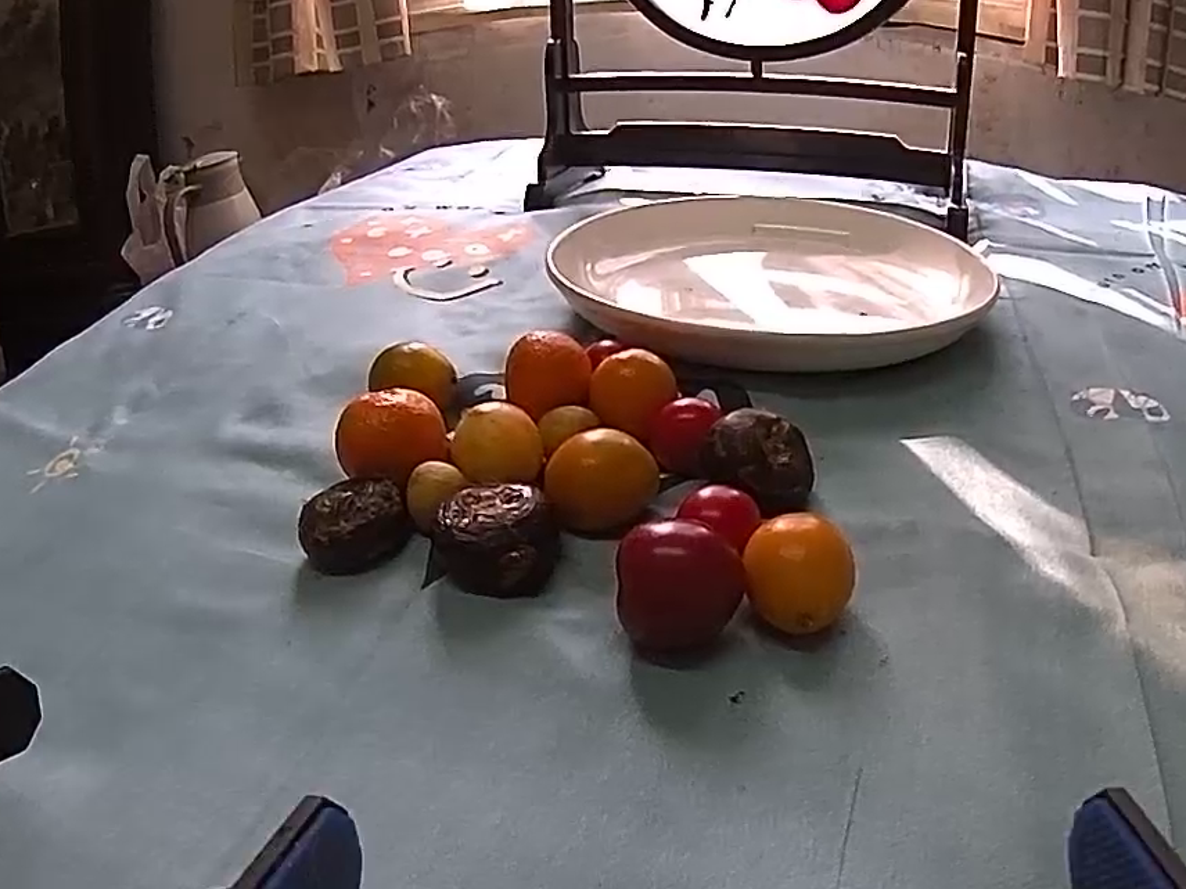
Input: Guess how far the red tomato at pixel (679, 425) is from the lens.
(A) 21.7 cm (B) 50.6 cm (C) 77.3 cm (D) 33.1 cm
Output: D
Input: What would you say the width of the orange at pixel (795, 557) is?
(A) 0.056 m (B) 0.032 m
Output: B
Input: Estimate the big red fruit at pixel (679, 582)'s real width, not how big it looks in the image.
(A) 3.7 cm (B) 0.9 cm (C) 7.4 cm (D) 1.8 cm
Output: A
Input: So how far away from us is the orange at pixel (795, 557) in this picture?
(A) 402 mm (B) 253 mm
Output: B
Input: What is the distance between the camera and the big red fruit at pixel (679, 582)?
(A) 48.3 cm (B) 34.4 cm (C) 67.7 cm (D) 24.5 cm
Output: D
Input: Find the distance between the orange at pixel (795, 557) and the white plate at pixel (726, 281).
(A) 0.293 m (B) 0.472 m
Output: A
